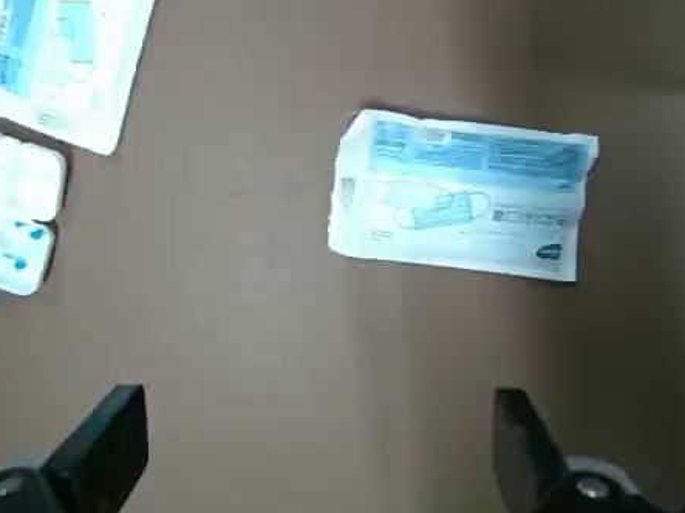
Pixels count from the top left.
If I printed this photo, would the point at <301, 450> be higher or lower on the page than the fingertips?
lower
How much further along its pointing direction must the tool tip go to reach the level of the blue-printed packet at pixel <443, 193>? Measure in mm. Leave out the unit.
420
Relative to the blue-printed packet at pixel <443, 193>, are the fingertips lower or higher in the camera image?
lower
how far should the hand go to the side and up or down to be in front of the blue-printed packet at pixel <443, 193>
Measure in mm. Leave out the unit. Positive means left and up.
[-84, +7]
